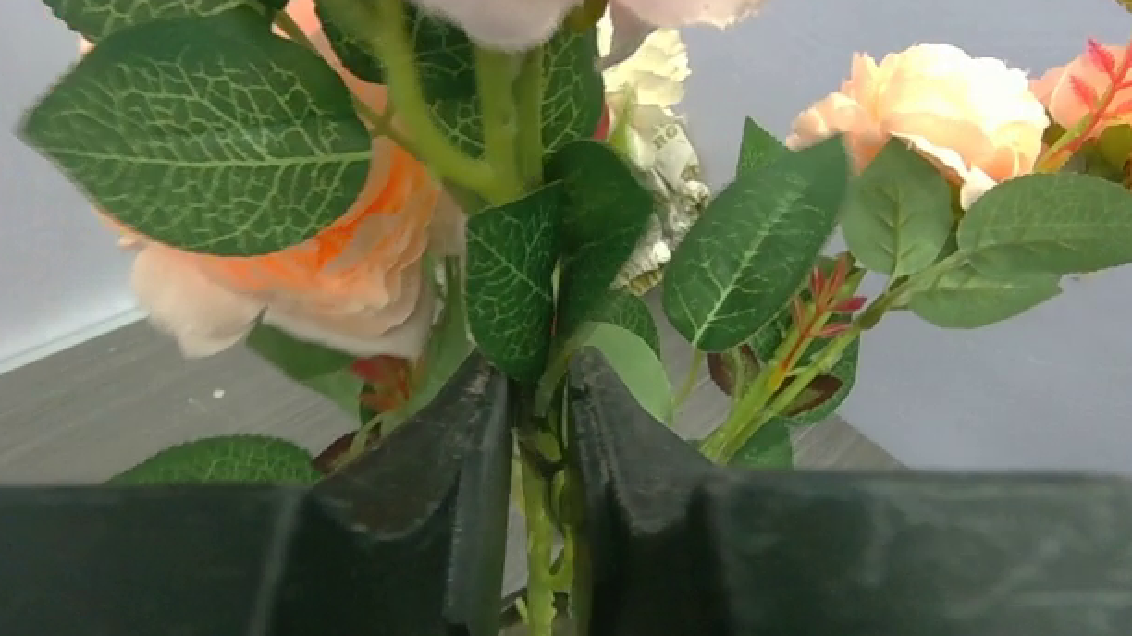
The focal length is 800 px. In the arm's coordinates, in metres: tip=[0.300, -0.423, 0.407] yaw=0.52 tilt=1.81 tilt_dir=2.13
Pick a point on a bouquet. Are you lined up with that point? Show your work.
Bouquet: at (361, 124)
Going straight down, the gripper lands at: (535, 365)
Error right in the image ≈ -0.032 m
Error up in the image ≈ -0.011 m, after correcting for the viewing angle (in raw pixels, the point is above the landing spot)
Image right, in the arm's axes = (cos(yaw), sin(yaw)) = (cos(0.52), sin(0.52)) = (0.868, 0.497)
Image up, in the arm's axes = (-sin(yaw), cos(yaw)) = (-0.497, 0.868)
Move = error right × image right + error up × image up = -0.032 × (0.868, 0.497) + (-0.011) × (-0.497, 0.868) = (-0.022, -0.025) m
Target = tip + move = (0.300, -0.423) + (-0.022, -0.025) = (0.278, -0.448) m
Length of the move = √((-0.022)² + (-0.025)²) = 0.033 m
Lined up (within 0.02 m)? 0.033 ≥ 0.02, so no
